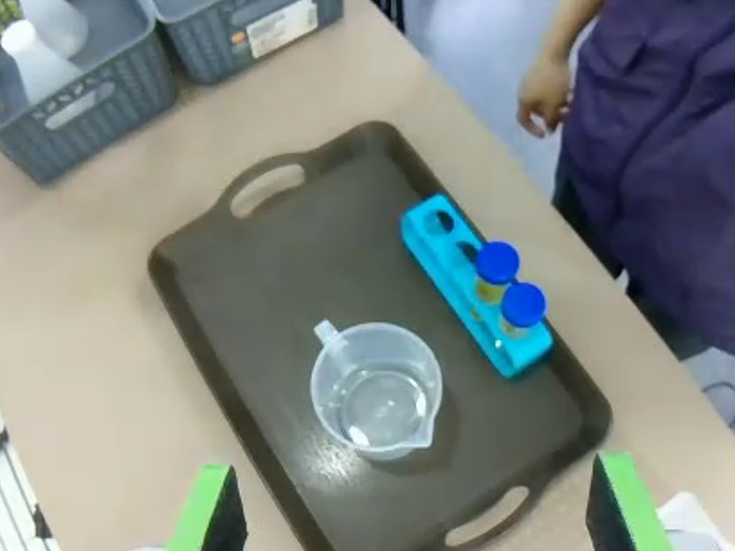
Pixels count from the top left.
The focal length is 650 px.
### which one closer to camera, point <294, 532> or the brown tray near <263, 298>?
Closer: point <294, 532>

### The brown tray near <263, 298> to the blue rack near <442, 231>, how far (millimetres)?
Roughly 181 millimetres.

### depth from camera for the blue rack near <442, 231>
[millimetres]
I'd estimate 597 millimetres.

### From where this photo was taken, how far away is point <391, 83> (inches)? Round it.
28 inches, roughly.

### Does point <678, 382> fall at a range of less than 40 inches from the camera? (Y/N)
Y.

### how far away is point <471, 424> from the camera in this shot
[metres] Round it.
Depth: 0.56 metres.

